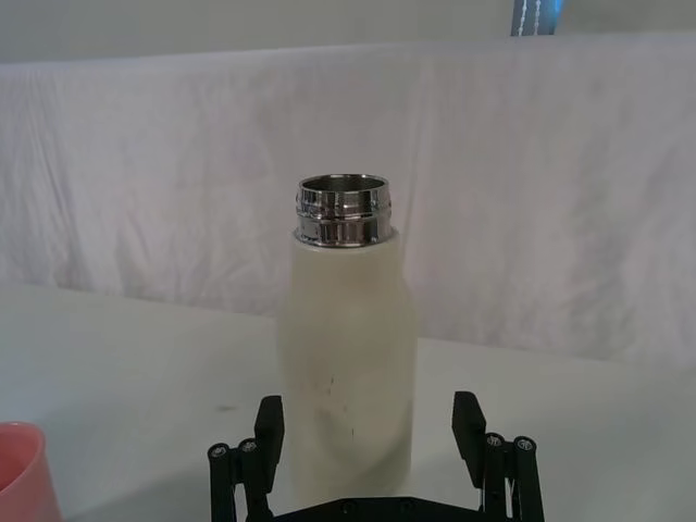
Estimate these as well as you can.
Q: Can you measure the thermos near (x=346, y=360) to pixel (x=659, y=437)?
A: 0.310 m.
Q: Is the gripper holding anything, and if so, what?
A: No, its jaws are open and it isn't gripping anything.
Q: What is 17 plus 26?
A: 43
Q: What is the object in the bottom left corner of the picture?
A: A pink cup
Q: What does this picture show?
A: A cream-coloured bottle with an open metal neck stands on a white surface in front of a black two-fingered gripper, with part of a pink cup at the left and a pale cloth behind.
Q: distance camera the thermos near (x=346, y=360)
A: 0.171 m.
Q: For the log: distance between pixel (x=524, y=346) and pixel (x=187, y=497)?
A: 0.401 m.
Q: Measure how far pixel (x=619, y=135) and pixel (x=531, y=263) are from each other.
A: 0.154 m.
